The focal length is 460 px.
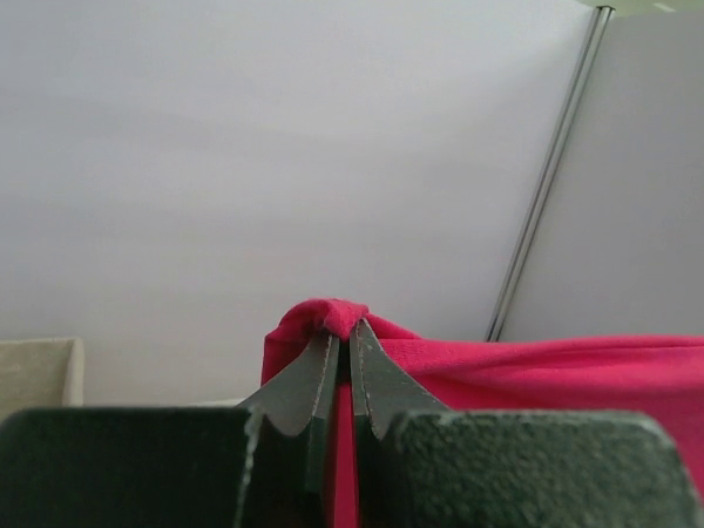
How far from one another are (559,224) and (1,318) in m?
1.149

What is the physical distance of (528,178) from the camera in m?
1.072

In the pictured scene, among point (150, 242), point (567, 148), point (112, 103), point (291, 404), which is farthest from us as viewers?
point (567, 148)

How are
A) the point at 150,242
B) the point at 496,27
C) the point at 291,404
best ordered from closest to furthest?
the point at 291,404 → the point at 150,242 → the point at 496,27

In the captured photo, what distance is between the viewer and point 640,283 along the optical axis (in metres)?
0.932

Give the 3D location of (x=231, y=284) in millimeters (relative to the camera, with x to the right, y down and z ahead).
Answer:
(-233, 41, 876)

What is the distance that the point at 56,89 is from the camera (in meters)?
0.650

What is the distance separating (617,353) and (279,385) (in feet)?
0.657

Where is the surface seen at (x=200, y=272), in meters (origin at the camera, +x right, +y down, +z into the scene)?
(-0.282, 0.017, 0.841)

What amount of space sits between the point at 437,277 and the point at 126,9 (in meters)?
0.782

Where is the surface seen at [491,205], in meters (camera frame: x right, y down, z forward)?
(0.316, -0.132, 1.058)

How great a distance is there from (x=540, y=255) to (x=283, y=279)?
2.147 feet

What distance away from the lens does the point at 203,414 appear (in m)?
0.033

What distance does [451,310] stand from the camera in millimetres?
1146

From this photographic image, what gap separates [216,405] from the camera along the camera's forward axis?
3.101 ft

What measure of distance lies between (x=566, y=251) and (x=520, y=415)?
1165 mm

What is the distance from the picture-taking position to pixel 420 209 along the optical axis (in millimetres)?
985

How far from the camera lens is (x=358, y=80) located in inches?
32.44

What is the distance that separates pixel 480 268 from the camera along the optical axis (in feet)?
3.691

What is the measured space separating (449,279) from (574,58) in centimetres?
55.3

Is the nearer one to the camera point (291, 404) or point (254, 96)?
point (291, 404)

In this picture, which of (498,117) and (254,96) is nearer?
(254,96)
